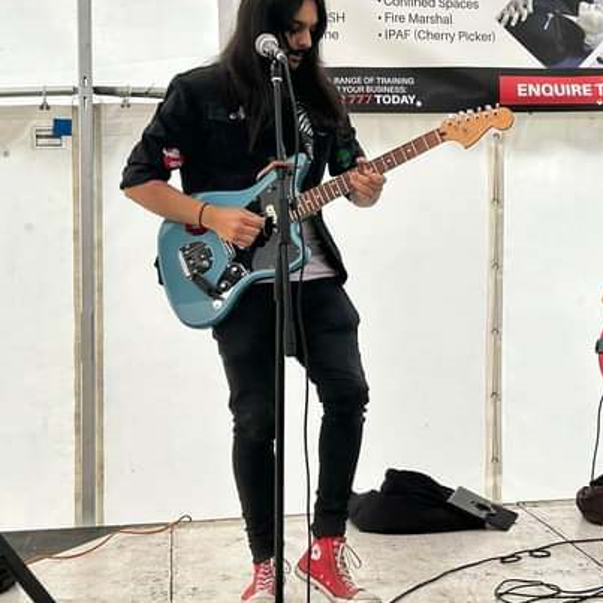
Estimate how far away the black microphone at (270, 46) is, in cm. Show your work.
Opposite edges: (255, 49), (283, 49)
Physical size across the line of sight ≈ 5.9 cm
Size in pixels = 283 - 255 = 28 px
Focal length ≈ 1080 px
Distance from the camera = focal length * physical size / size in pixels = 1080 * 5.9 / 28 = 227.6 cm
